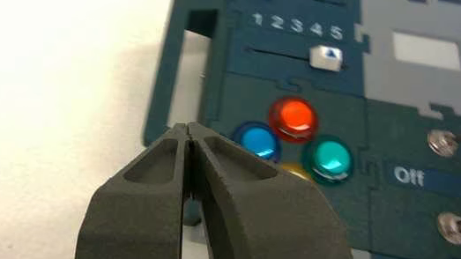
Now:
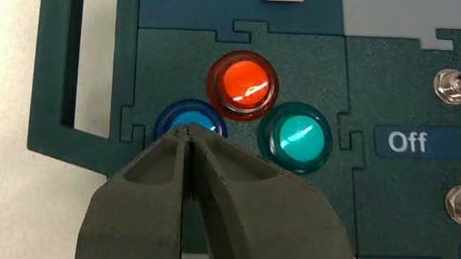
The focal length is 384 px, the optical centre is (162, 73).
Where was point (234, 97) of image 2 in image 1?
[287, 125]
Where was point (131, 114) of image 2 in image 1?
[216, 126]
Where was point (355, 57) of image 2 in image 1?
[372, 113]
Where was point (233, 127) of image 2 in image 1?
[284, 144]
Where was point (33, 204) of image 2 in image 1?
hidden
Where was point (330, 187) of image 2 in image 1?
[351, 198]
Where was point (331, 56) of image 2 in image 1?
[355, 110]
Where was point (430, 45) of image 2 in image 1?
[425, 113]
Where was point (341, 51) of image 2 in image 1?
[362, 107]
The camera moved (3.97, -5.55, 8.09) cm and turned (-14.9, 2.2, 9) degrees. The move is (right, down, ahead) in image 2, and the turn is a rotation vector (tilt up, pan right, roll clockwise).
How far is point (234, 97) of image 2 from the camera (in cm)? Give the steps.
Same point in image 1: (287, 125)
Lens distortion: small
With the camera's turn undone = (287, 125) rotated by (14.9, -2.2, -9) degrees = (270, 6)
Disparity in y = 6 - 97 = -91 px
Pixels from centre = 6 - 73 = -67 px
Depth = (focal length · move down - pixels from centre · move ahead) / disparity = (384 · (-5.55) - (-67) · 8.09) / (-91) = (-2131.2 - (-542.03)) / (-91) = -1589.17 / (-91) = 17.5 cm
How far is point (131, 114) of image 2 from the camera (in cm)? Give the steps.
Same point in image 1: (216, 126)
Lens distortion: small
With the camera's turn undone = (216, 126) rotated by (14.9, -2.2, -9) degrees = (201, 18)
Disparity in y = 18 - 114 = -96 px
Pixels from centre = 18 - 73 = -55 px
Depth = (focal length · move down - pixels from centre · move ahead) / disparity = (384 · (-5.55) - (-55) · 8.09) / (-96) = (-2131.2 - (-444.95)) / (-96) = -1686.25 / (-96) = 17.6 cm
